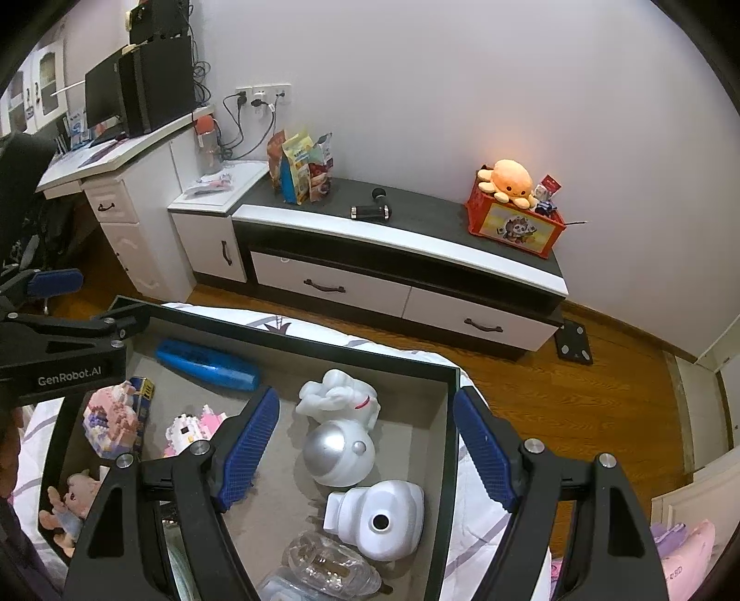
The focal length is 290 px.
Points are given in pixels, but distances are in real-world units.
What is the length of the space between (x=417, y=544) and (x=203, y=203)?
1.066 metres

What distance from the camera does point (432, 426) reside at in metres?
0.192

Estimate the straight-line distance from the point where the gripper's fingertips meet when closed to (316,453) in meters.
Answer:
0.055

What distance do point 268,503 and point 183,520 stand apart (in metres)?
0.138

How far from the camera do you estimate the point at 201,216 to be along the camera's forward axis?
33.17 inches

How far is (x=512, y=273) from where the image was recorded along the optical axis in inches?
31.87

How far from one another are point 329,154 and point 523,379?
1.136 m

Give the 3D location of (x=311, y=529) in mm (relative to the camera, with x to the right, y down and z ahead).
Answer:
(-35, 141, 149)

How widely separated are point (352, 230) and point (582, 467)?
84.1 centimetres

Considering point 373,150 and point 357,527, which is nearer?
point 357,527

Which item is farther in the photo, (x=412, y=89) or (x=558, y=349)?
(x=558, y=349)

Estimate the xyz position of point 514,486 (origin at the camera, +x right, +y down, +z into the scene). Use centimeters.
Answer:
(4.3, 4.8, 6.3)

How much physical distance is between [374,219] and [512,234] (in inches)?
18.70

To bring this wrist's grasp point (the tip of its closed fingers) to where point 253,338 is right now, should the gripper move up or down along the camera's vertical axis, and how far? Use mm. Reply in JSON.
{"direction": "up", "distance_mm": 22}

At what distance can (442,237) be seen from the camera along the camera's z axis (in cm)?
86.4

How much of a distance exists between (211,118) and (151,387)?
1.128m

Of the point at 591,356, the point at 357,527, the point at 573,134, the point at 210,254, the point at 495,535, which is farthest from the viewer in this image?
the point at 591,356

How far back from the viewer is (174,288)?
3.346 ft

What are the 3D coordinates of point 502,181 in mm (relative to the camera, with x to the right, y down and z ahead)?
(430, -423, 745)

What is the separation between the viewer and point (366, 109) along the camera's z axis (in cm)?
81.0

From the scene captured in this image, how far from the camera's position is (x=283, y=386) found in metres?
0.206

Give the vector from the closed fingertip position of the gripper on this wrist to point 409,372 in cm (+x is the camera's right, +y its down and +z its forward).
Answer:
(2.8, 0.0, 5.2)

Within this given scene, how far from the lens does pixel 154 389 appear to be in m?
0.189

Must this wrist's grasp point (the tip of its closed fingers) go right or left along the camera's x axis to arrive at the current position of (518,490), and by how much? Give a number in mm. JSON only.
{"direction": "right", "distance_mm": 42}

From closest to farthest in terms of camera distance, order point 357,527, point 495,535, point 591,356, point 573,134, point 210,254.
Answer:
point 357,527 → point 495,535 → point 573,134 → point 210,254 → point 591,356

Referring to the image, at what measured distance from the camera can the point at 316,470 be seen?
0.147 meters
